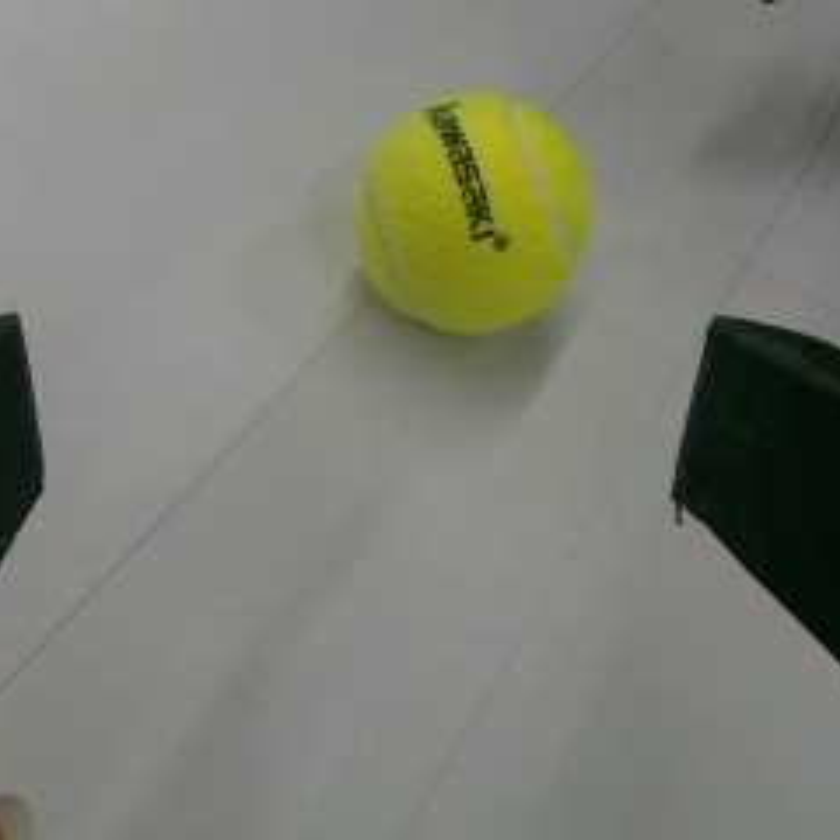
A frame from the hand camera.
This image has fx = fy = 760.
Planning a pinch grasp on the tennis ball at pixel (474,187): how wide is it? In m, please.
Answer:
0.062 m
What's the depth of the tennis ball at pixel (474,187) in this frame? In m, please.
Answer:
0.188 m
